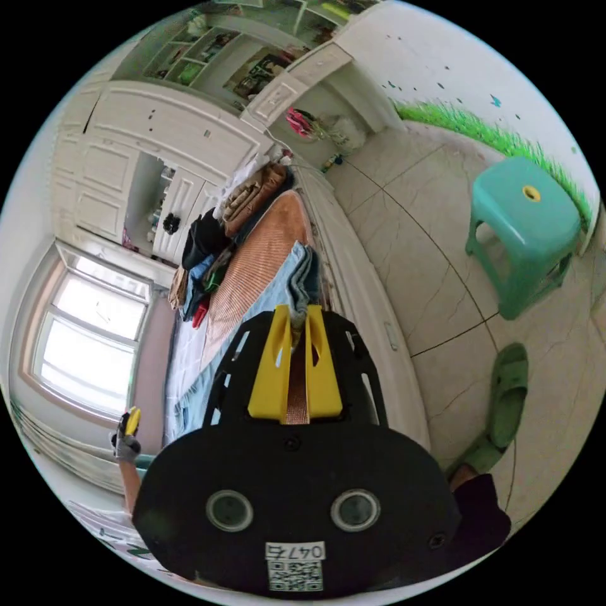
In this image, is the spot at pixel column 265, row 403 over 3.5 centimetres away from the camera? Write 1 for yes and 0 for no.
1
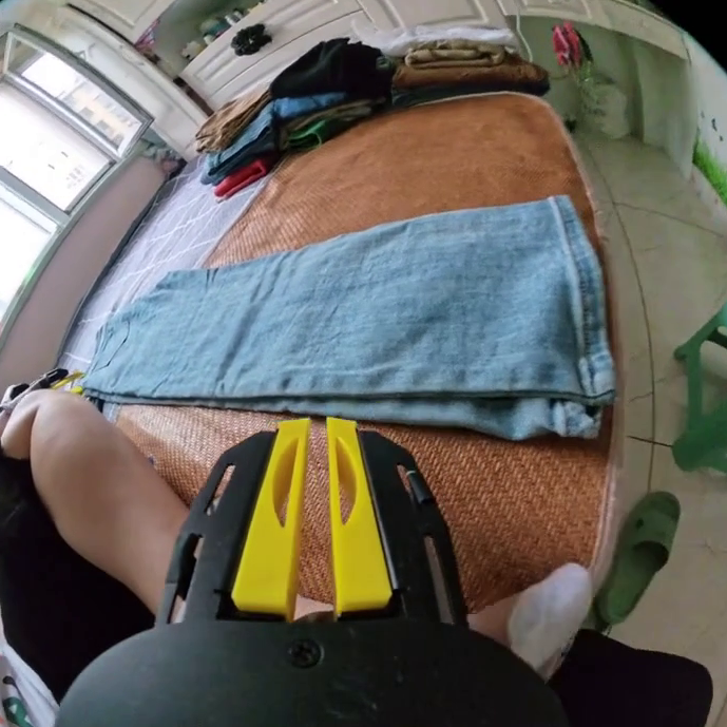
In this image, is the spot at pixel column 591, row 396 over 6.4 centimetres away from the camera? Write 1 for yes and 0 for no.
1
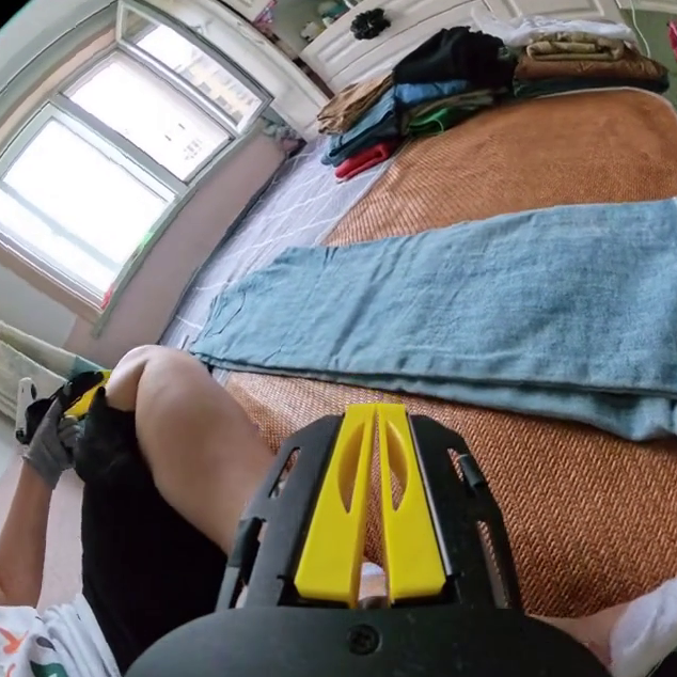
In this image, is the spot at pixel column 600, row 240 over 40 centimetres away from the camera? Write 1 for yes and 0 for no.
0
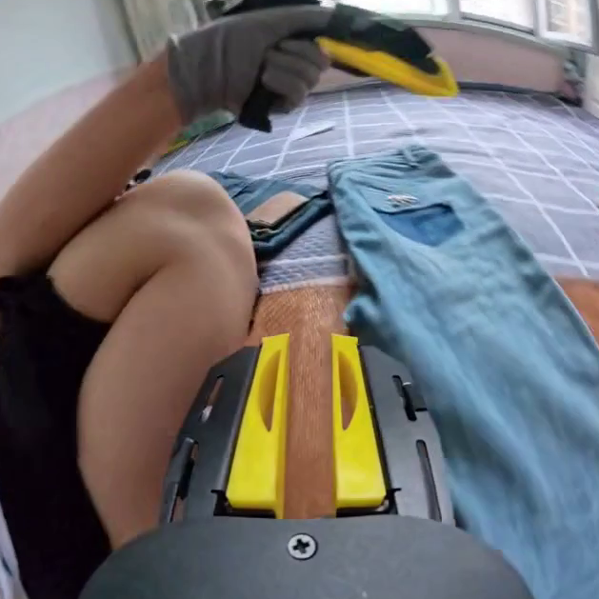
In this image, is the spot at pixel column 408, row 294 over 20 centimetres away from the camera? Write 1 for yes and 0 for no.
1
